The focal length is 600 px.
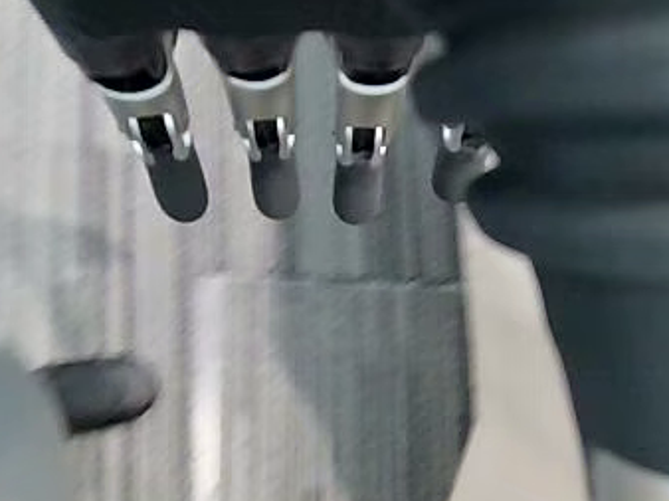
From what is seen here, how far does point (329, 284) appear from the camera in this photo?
25.01 inches

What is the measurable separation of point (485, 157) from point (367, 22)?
0.067m

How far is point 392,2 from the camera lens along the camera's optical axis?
0.067 meters

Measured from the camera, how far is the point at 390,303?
65.3cm

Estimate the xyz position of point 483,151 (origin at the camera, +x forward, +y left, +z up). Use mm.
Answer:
(141, -34, 23)

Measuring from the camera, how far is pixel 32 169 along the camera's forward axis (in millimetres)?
556

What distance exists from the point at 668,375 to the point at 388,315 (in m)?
0.591

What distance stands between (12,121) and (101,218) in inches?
4.72

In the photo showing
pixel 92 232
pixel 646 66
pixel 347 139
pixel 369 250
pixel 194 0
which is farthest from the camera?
pixel 369 250

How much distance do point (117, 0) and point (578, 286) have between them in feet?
0.228

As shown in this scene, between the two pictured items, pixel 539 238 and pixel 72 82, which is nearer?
pixel 539 238

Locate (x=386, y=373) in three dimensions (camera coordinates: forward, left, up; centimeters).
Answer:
(63.2, -5.5, -13.1)

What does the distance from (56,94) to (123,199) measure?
0.119 m

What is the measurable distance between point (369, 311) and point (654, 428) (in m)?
0.579

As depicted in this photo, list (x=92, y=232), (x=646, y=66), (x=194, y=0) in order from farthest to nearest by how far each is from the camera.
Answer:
(x=92, y=232)
(x=194, y=0)
(x=646, y=66)

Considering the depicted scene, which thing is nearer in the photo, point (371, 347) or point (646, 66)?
point (646, 66)

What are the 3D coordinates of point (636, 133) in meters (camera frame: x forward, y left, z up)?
(0.054, -0.026, 0.010)

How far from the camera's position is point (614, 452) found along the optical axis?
0.226 feet

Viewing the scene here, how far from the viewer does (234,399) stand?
1.888 feet

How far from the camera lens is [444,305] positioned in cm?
67.8

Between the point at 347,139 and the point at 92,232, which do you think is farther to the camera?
the point at 92,232

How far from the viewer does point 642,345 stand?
6.2 centimetres

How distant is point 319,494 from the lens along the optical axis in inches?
22.79
